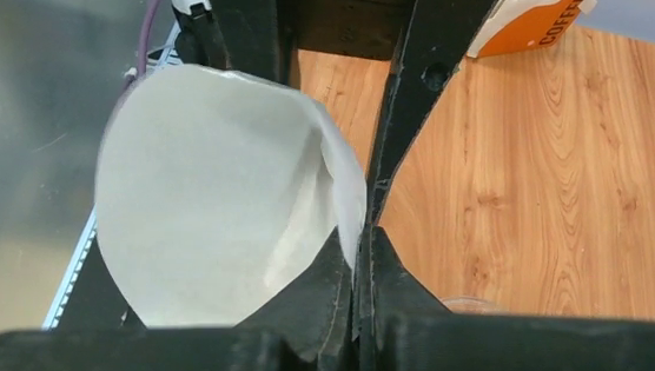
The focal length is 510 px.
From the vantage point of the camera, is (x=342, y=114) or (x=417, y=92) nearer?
(x=417, y=92)

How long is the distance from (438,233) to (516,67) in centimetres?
28.1

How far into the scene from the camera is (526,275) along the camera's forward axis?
54.1 centimetres

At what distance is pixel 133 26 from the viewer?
63.1 cm

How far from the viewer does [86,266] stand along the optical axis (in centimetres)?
49.5

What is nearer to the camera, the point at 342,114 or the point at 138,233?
the point at 138,233

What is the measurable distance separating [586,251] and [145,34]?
1.893 ft

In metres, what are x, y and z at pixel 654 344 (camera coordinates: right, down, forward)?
(0.022, 0.011, 0.032)

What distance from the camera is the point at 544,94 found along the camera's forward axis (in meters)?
0.657

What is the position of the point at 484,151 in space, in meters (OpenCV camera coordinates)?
(0.193, -0.042, 0.607)

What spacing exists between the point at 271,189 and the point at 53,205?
17.84 inches

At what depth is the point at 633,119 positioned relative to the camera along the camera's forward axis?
0.654 meters

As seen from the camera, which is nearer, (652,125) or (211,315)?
(211,315)

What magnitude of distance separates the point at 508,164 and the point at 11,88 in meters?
0.574

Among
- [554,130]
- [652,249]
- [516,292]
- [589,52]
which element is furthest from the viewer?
[589,52]

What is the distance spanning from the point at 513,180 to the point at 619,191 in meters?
0.140

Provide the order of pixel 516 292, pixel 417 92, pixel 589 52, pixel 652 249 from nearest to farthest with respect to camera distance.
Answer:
pixel 417 92, pixel 516 292, pixel 652 249, pixel 589 52

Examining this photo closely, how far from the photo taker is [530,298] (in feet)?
1.737

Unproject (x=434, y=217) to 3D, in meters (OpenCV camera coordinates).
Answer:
(0.120, 0.035, 0.560)

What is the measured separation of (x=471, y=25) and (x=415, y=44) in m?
0.016

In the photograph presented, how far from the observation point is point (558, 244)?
0.560 metres

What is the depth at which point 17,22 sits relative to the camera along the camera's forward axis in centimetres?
61.5

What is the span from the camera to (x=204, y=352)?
0.112ft
